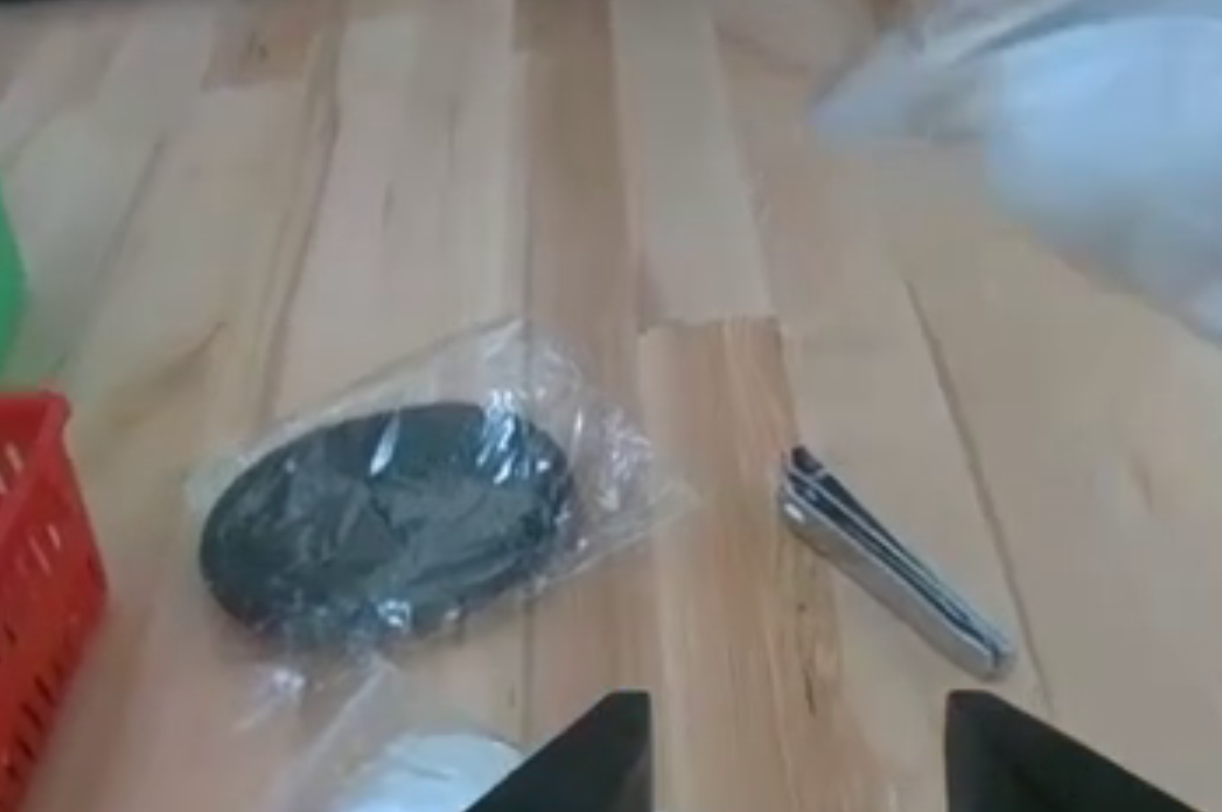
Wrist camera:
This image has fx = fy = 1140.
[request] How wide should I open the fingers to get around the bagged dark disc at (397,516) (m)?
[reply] 0.099
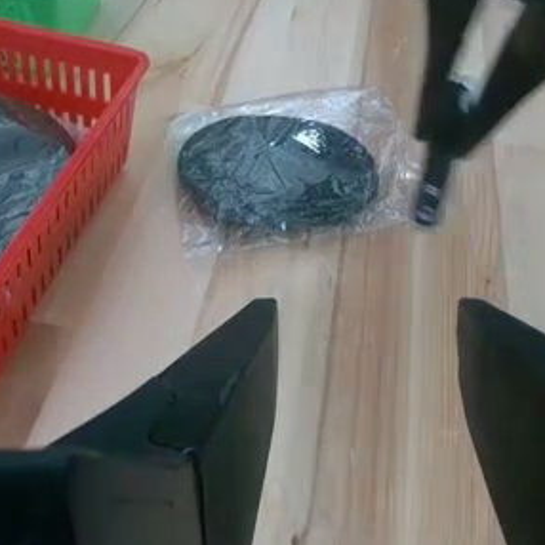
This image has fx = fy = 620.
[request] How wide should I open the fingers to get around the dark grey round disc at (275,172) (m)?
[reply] 0.096
